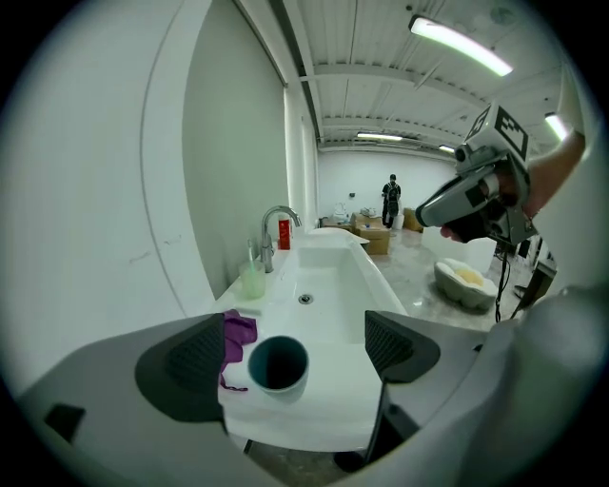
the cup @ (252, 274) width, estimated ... 7 cm
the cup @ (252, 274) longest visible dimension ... 11 cm
